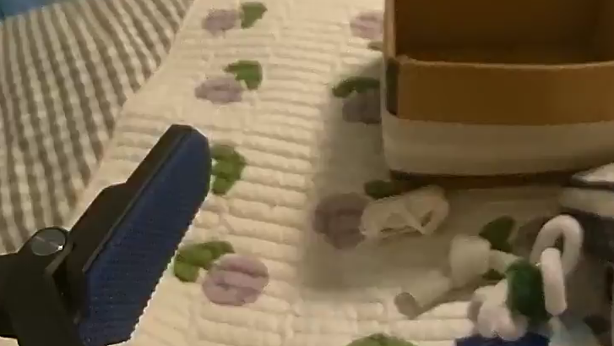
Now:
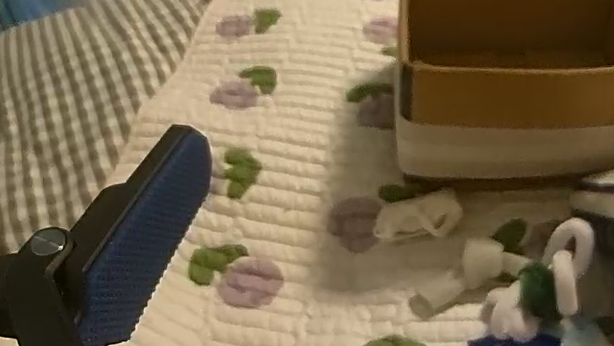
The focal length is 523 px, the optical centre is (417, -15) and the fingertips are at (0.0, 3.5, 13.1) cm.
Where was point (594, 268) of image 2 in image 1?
[583, 266]
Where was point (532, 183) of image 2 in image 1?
[520, 180]
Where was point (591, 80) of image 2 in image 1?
[579, 76]
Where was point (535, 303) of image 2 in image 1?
[522, 302]
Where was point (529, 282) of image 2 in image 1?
[516, 280]
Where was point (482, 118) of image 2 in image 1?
[471, 113]
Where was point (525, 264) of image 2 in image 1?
[513, 262]
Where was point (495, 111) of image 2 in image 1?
[484, 107]
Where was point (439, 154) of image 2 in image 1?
[426, 150]
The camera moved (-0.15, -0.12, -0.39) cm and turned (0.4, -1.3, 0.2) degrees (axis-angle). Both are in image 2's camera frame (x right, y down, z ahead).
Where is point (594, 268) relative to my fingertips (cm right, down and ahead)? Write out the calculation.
In image 1: (583, 266)
Lens distortion: too large to triangulate
Depth: about 27.3 cm
Right of the camera: about 10.9 cm
Down from the camera: about 17.3 cm
From the fingertips = (right, down, depth) - fingertips = (10.9, 17.3, 27.3) - (0.0, 3.5, 13.1) = (10.9, 13.8, 14.2) cm
Between the fingers? no
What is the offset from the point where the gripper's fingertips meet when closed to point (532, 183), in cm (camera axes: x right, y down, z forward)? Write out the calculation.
In image 1: (520, 180)
Lens distortion: too large to triangulate
Depth: about 34.9 cm
Right of the camera: about 8.2 cm
Down from the camera: about 14.1 cm
From the fingertips = (right, down, depth) - fingertips = (8.2, 14.1, 34.9) - (0.0, 3.5, 13.1) = (8.2, 10.6, 21.8) cm
Between the fingers? no
